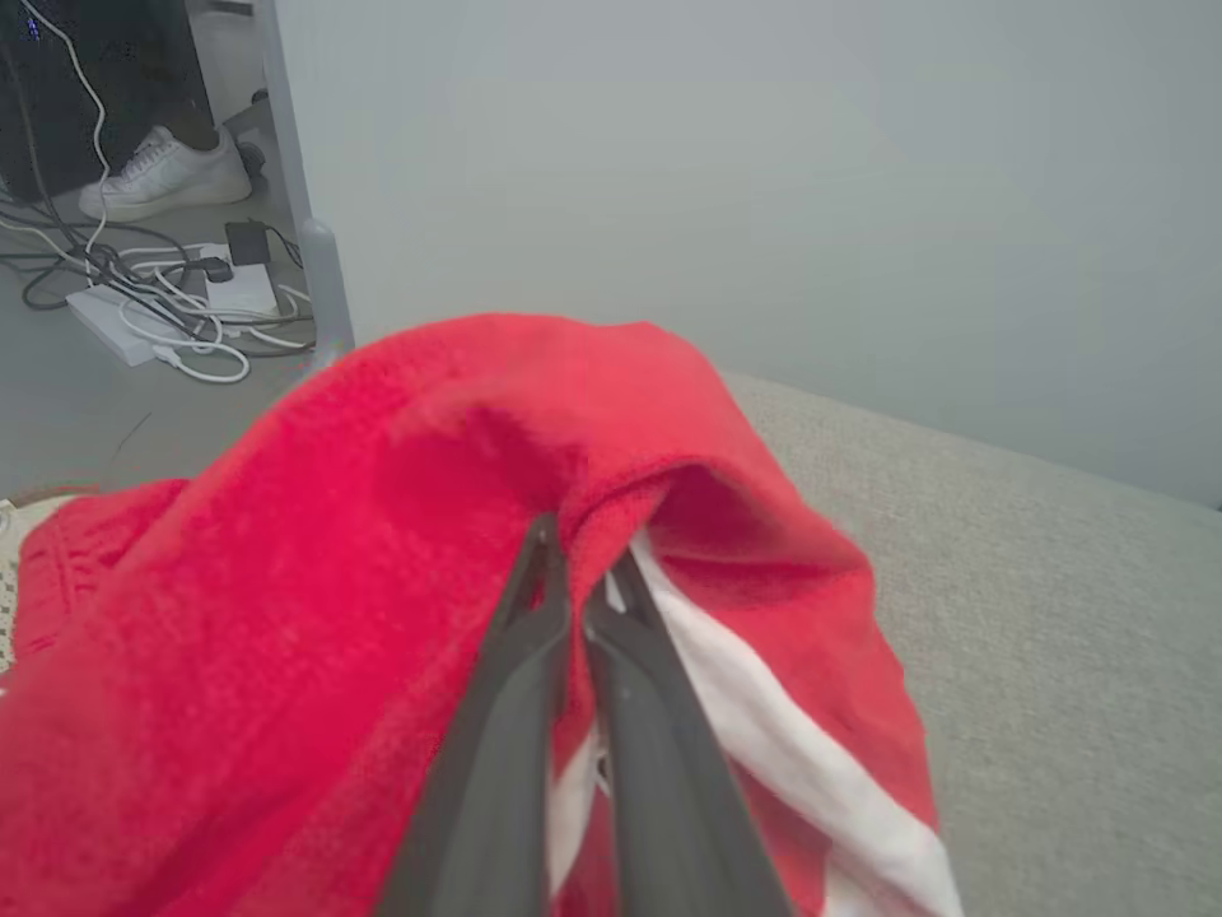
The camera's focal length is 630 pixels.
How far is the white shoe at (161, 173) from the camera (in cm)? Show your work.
Physical span ≈ 14.7 cm
Opposite edges: (153, 129), (168, 209)
Span in the image = √((168 - 153)² + (209 - 129)²) = 81 px
Depth = focal length · physical span / span in the image = 630 · 14.7 / 81 = 114.3 cm
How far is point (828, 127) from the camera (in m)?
0.47
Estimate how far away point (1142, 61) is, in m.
0.38
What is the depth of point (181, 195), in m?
1.18
